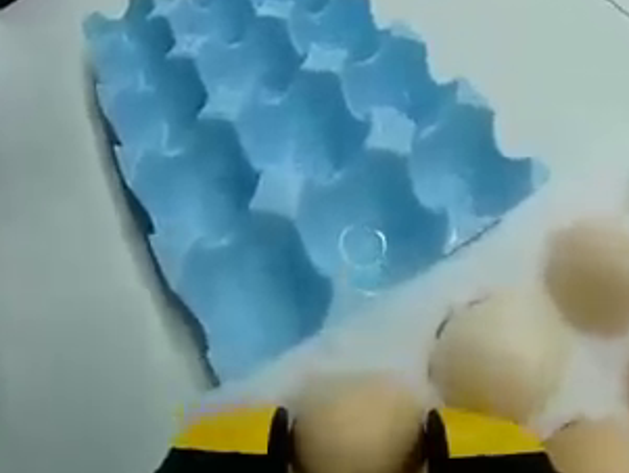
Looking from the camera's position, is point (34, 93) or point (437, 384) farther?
point (34, 93)

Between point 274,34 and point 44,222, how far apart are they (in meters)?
0.156

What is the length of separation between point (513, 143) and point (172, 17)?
0.196 m

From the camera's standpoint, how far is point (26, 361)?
0.565ft

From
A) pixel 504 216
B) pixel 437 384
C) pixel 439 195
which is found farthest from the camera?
pixel 439 195

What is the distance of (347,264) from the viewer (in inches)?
6.31

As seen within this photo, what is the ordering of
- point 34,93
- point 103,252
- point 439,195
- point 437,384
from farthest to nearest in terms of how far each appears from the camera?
1. point 34,93
2. point 103,252
3. point 439,195
4. point 437,384

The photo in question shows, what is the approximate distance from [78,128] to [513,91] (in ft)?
0.839

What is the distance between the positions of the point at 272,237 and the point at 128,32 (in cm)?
17.5

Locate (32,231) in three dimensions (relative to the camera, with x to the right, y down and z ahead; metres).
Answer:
(-0.153, 0.000, 0.203)

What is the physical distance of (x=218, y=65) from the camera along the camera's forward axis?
0.650ft

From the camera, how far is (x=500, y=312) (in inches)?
4.93

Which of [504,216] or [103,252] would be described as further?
[103,252]

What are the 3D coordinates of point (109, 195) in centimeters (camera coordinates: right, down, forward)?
(-10.5, -1.9, 20.8)

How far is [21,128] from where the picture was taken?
0.783ft

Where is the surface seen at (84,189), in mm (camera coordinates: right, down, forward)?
(-123, -23, 211)

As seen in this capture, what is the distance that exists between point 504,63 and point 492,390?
0.199m

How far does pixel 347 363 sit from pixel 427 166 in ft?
0.289

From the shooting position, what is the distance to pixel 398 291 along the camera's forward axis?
0.460 ft

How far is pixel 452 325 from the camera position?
131mm

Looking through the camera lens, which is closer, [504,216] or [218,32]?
[504,216]

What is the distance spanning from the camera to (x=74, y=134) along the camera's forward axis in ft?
0.754

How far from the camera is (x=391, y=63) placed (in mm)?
199
